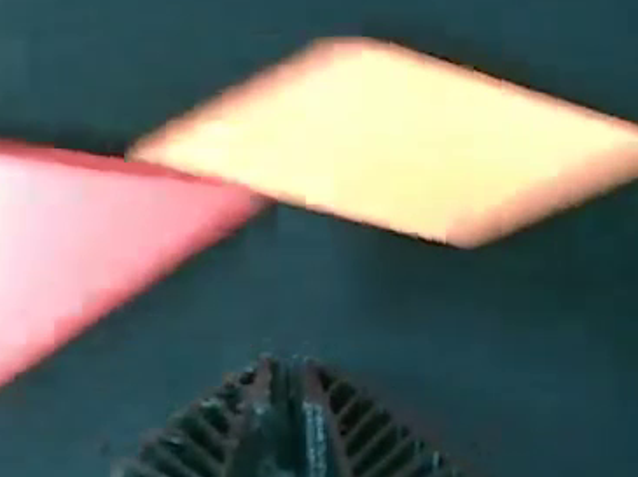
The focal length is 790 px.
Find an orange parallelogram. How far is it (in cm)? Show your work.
Pixel: (371, 131)
Endpoints: (386, 227), (433, 57)
Apparent size = √((433 - 386)² + (227 - 57)²) = 176 px
Real size ≈ 2.9 cm
Distance = focal length × real size / apparent size = 790 × 2.9 / 176 = 13.0 cm
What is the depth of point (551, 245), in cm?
13.7
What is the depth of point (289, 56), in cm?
12.5
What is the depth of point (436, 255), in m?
0.137
